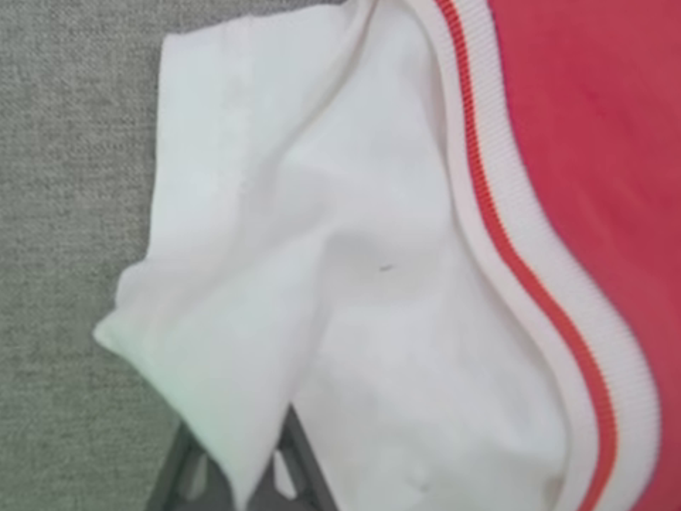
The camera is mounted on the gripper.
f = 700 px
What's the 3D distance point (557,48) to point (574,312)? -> 5.7 centimetres
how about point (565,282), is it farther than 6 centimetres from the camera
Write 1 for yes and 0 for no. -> 1
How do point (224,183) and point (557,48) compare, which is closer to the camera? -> Point (224,183)
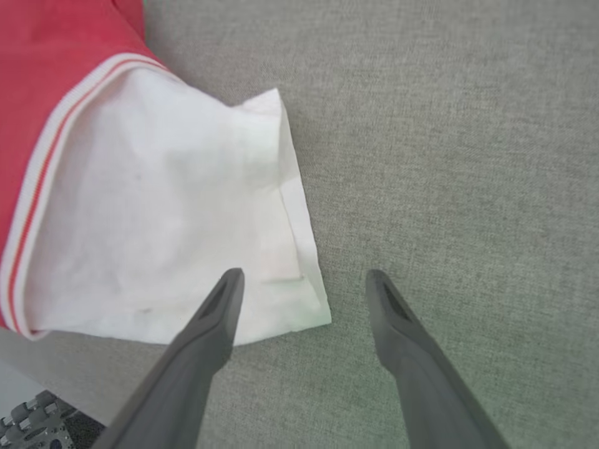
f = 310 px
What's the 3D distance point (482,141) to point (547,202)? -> 3.5 centimetres
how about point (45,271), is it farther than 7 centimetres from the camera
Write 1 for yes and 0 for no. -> 1
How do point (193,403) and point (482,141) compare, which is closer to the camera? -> Point (193,403)
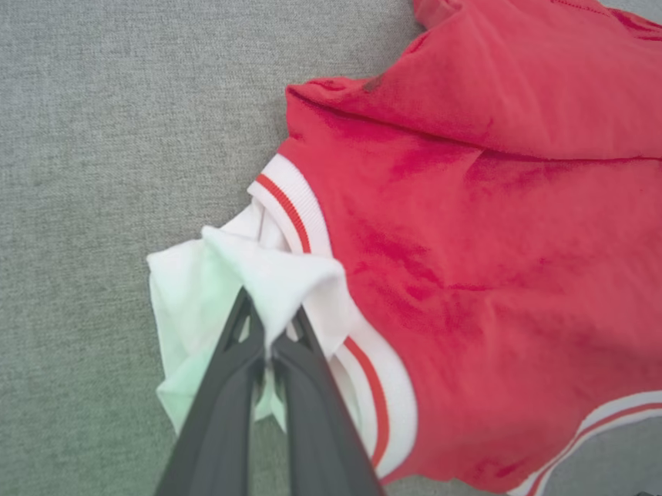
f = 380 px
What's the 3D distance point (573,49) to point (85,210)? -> 22.7 centimetres
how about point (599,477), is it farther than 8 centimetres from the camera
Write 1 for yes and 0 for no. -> 1
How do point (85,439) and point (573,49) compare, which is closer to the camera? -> Point (85,439)
